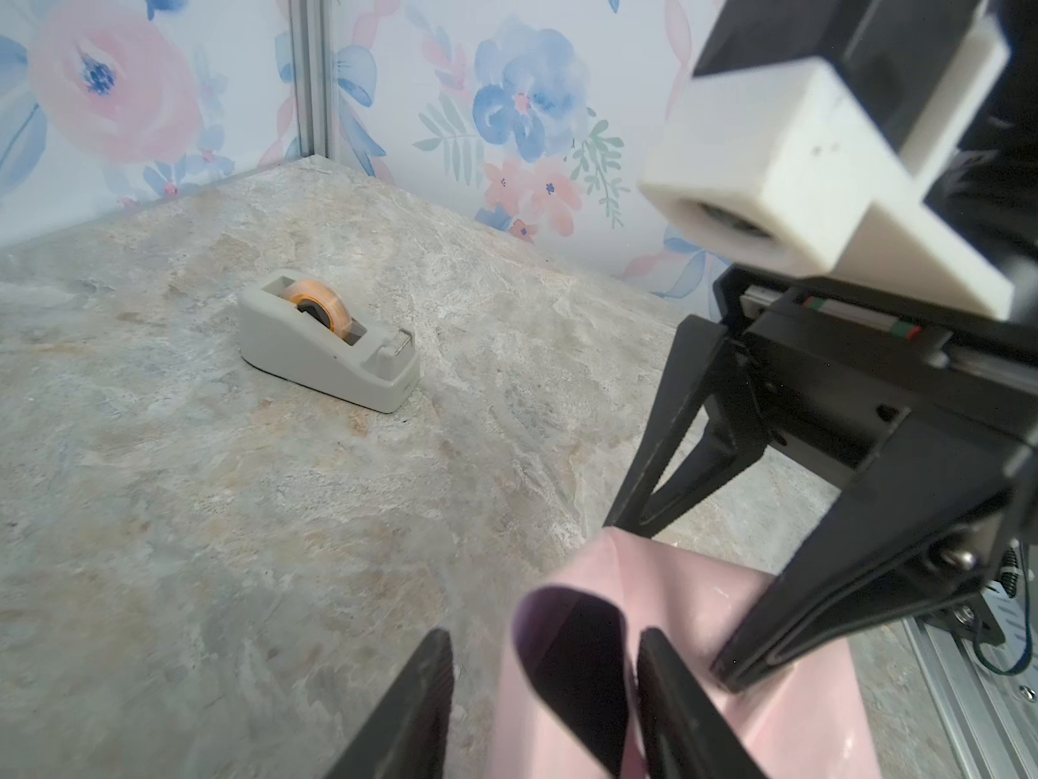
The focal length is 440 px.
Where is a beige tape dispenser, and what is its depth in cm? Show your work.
Position in the image: (328, 345)
Endpoints: (309, 387), (342, 300)
Size in the image = √((342 − 309)² + (387 − 300)²) = 93 px
True size ≈ 6.3 cm
Depth = focal length × true size / size in the image = 440 × 6.3 / 93 = 29.8 cm
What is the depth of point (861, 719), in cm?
11.3
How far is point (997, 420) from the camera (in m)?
0.092
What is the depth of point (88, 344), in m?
0.287
